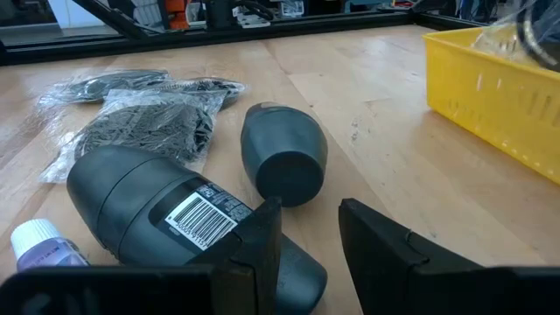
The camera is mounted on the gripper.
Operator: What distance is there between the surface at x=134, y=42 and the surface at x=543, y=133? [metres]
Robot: 0.511 metres.
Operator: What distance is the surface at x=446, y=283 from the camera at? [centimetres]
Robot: 4.7 centimetres.
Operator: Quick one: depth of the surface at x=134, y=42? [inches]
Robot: 17.8 inches.
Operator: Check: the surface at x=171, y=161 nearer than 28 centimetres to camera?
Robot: Yep.
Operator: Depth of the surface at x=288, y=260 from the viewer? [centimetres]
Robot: 10.2 centimetres.
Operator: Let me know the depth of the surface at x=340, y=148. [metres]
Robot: 0.196 metres.
